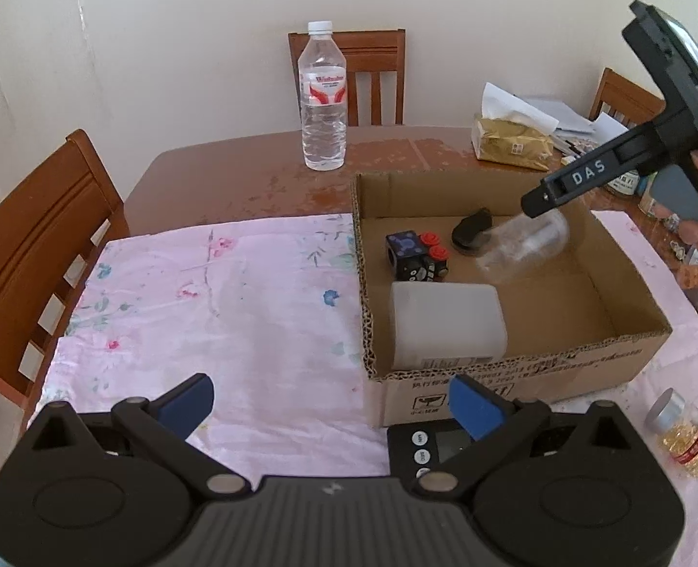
- Tell me the depth offset from the small black timer located at 433,448 to the spot at pixel 285,388. Roughly is fine.
- 4 cm
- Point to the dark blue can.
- no dark blue can visible
- Is it the spot at pixel 192,52 or the spot at pixel 315,93 that's farther from the camera?
- the spot at pixel 192,52
